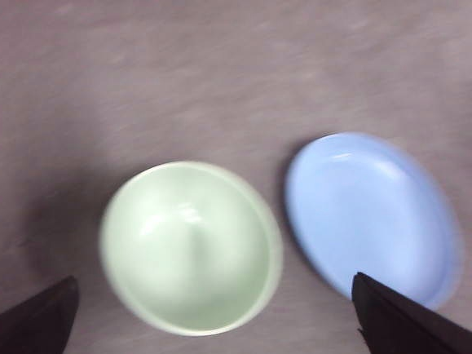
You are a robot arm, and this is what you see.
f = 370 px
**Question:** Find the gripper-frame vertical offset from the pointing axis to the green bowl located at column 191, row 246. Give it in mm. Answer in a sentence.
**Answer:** The gripper's vertical error to the green bowl located at column 191, row 246, expressed in its own frame, is 91 mm down.

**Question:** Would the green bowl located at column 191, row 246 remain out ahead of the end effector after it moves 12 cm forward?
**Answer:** Yes.

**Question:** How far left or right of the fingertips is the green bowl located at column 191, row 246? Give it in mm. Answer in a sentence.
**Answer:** The left/right displacement of the green bowl located at column 191, row 246 relative to the tool tip is 25 mm left.

